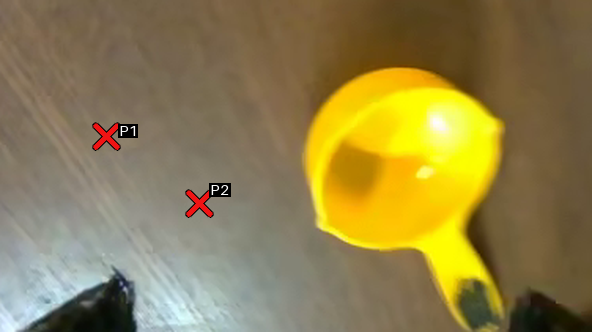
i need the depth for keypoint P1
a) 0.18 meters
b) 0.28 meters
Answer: a)
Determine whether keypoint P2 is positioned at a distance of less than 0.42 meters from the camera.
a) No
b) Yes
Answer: b)
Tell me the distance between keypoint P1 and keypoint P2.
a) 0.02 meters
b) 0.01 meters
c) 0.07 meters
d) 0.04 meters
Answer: d)
